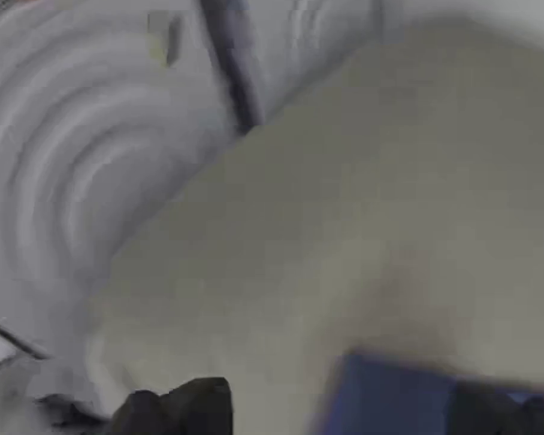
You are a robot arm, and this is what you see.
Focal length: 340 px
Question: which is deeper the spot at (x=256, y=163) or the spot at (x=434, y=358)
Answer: the spot at (x=256, y=163)

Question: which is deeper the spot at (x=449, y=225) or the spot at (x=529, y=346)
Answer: the spot at (x=449, y=225)

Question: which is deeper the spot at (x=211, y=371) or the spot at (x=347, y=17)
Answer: the spot at (x=347, y=17)

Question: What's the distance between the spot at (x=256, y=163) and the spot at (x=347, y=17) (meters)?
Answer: 0.633m

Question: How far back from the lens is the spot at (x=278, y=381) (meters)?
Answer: 0.293m

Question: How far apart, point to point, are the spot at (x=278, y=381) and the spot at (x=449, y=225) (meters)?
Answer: 0.264m

